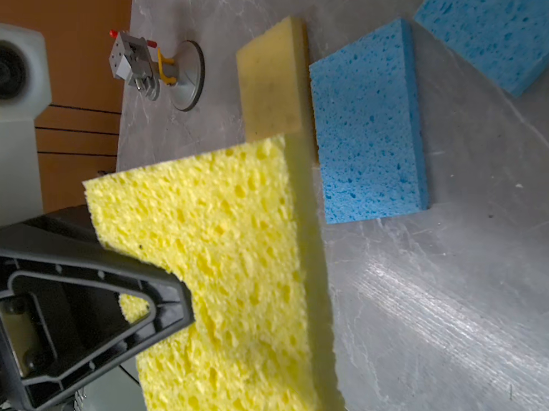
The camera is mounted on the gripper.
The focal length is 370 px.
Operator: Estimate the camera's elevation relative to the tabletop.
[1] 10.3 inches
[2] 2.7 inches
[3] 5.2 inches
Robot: 1
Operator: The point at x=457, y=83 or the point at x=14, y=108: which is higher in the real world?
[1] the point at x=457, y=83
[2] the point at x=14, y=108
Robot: 2
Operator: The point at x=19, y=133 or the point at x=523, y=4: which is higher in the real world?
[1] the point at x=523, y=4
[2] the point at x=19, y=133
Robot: 2
